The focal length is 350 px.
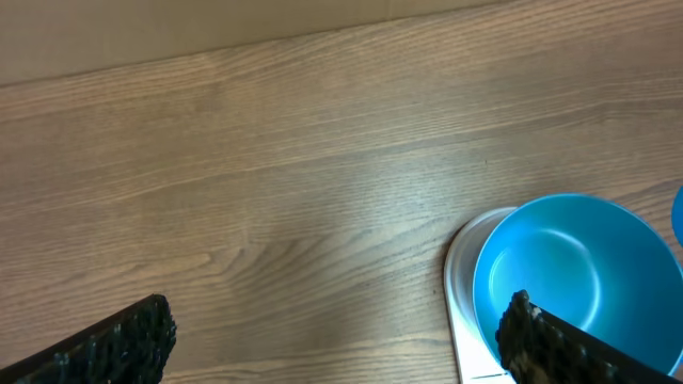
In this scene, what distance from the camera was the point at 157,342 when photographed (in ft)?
0.29

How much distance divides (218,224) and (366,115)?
216 mm

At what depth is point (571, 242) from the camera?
0.34 meters

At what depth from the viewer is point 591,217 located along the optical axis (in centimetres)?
30.3

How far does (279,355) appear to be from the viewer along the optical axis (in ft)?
1.22

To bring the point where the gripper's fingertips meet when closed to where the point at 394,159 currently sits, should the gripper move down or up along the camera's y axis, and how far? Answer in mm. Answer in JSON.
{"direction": "up", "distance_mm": 73}

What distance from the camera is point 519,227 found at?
335 millimetres

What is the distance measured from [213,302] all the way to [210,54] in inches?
11.94

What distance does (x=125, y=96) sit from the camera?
0.43m

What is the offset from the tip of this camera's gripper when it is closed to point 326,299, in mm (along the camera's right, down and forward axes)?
(-17, 83, 286)

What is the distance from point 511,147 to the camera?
0.40 m

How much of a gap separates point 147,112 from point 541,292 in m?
0.49

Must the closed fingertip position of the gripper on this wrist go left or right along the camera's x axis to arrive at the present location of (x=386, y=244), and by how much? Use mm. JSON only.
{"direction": "right", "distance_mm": 50}

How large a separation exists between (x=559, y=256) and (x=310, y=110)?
1.023 feet

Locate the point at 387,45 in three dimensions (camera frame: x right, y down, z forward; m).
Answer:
(0.056, -0.184, 0.431)

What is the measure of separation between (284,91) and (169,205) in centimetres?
19.4

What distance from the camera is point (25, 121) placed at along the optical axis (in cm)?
43.3

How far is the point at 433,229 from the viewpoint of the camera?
390mm

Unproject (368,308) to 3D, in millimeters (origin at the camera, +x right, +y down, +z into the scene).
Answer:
(28, 127, 378)

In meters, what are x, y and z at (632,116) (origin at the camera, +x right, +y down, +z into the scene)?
(0.340, -0.089, 0.403)

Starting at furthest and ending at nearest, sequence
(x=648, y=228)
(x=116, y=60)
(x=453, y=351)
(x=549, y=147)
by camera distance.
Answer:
(x=116, y=60)
(x=549, y=147)
(x=453, y=351)
(x=648, y=228)

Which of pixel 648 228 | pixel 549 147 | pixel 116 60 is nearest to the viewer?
pixel 648 228

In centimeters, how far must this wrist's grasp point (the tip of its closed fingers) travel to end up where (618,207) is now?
29.7

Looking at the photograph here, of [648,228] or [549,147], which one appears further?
[549,147]

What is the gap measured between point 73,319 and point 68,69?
30.6cm

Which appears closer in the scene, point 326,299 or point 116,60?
point 326,299
